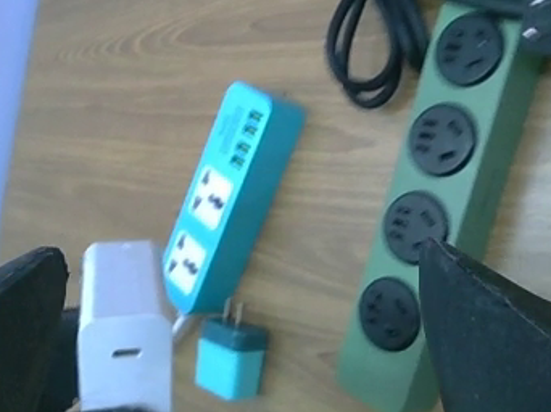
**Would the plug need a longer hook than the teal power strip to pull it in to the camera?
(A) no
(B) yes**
(A)

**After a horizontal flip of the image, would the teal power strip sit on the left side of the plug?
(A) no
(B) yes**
(B)

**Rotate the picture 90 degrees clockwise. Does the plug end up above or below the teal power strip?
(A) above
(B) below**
(A)

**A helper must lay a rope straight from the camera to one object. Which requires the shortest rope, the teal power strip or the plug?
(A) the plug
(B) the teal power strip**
(A)

